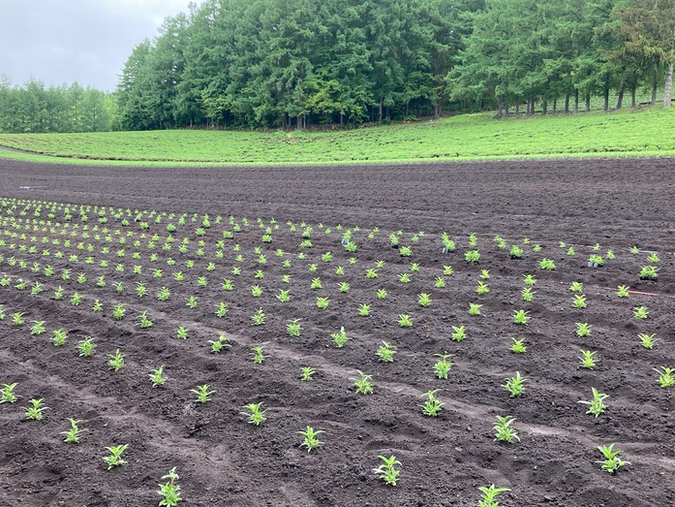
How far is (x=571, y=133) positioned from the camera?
29.6m

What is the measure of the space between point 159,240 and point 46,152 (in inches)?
1400

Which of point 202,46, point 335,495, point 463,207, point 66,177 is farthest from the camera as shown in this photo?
point 202,46

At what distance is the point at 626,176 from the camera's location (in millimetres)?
15352

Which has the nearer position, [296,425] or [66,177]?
[296,425]

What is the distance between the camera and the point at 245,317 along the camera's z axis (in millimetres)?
6781

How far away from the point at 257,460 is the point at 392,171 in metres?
18.2

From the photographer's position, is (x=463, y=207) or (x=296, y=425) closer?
(x=296, y=425)

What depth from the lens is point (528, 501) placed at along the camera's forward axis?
3307 millimetres

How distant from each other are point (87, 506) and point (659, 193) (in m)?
13.7

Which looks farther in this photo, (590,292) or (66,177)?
(66,177)

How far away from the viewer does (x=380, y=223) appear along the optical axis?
1248cm

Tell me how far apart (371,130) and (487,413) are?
4603 cm

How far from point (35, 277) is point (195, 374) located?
17.5ft

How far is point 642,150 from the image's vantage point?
20374mm

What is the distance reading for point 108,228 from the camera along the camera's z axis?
1395 cm

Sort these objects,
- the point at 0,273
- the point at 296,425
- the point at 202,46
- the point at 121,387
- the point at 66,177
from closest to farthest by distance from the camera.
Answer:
the point at 296,425
the point at 121,387
the point at 0,273
the point at 66,177
the point at 202,46

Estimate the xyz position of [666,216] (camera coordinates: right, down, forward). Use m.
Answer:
(6.73, -0.75, 10.94)

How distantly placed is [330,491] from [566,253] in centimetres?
677

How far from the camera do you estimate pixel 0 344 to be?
619 cm

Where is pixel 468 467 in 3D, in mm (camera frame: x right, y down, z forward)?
(893, 1461, 3660)

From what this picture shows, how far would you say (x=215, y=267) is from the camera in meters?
9.29

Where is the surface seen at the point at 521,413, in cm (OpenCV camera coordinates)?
(147, 128, 428)
